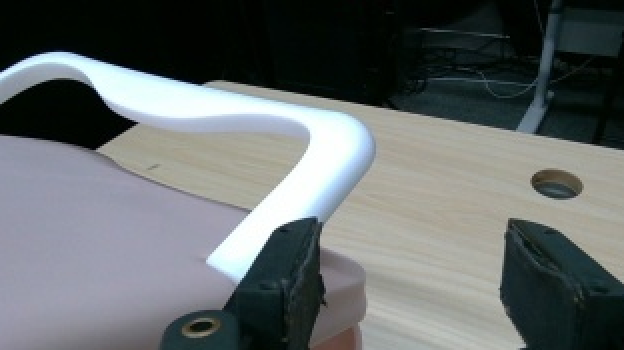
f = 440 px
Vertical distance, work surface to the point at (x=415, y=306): 0.0 centimetres
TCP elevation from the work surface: 20.2 centimetres
